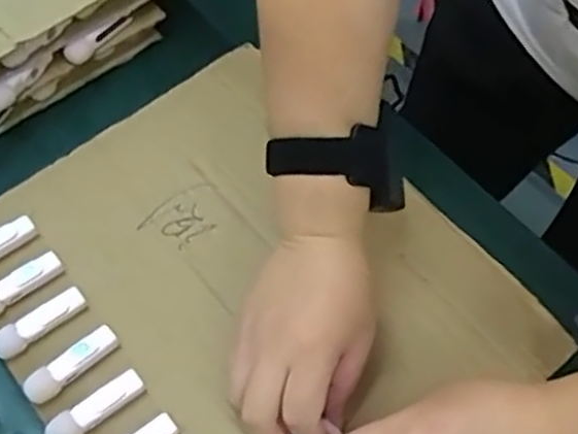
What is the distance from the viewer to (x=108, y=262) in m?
0.511

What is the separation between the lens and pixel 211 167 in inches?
21.50

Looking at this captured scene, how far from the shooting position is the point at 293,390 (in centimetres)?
39.4

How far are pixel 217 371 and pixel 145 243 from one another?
11.1cm

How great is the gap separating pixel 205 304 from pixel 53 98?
0.222 meters

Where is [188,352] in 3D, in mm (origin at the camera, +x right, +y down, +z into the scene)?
(-66, 88, 476)

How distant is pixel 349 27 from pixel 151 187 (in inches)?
8.49

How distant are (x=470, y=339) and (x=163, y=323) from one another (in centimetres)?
20.3

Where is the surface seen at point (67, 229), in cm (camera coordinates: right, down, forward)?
(-15.8, 0.9, 52.6)

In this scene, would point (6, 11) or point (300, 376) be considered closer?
point (300, 376)

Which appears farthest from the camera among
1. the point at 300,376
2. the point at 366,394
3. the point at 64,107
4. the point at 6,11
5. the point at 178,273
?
the point at 6,11

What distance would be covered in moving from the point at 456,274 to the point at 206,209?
18.3cm

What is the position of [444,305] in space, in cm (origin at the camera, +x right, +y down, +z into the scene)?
(10.5, 6.0, 49.1)

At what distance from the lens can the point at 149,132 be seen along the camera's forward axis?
0.570 meters

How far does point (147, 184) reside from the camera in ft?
1.786

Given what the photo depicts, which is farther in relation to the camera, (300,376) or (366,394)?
(366,394)

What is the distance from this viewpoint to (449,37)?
0.616 meters

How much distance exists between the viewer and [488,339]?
47.6cm

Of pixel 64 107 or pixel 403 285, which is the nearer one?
pixel 403 285

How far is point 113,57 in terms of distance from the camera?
597 millimetres

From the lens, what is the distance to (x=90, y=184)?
1.790 feet

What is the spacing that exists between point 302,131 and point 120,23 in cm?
24.8

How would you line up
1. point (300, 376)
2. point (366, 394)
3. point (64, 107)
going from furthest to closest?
1. point (64, 107)
2. point (366, 394)
3. point (300, 376)
